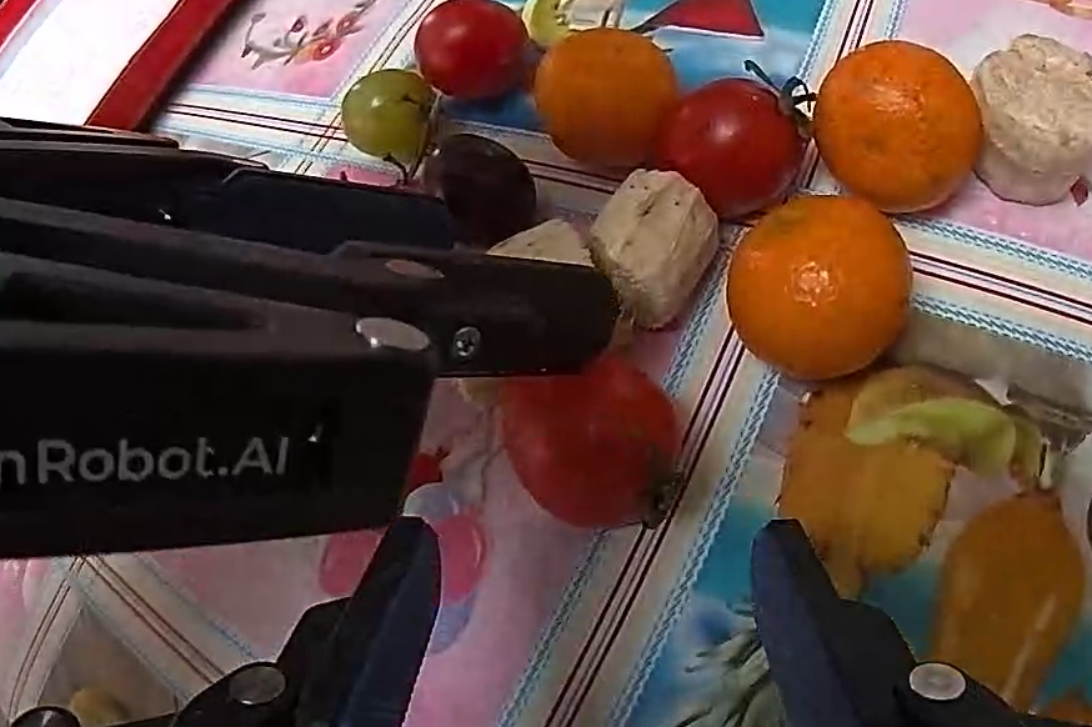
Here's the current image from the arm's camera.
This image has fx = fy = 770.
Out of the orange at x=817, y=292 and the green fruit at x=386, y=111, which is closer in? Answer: I'd say the orange.
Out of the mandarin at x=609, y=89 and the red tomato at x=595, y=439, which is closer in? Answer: I'd say the red tomato.
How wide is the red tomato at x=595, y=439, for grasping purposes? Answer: Looks like 3.2 centimetres.
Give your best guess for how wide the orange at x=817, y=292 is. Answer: Something like 3.3 centimetres.
